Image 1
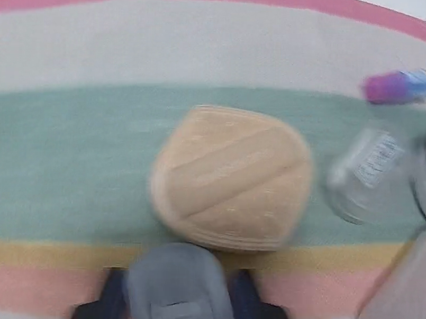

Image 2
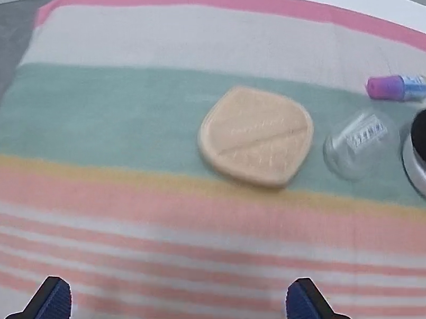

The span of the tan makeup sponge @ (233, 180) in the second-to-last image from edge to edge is 6 cm.
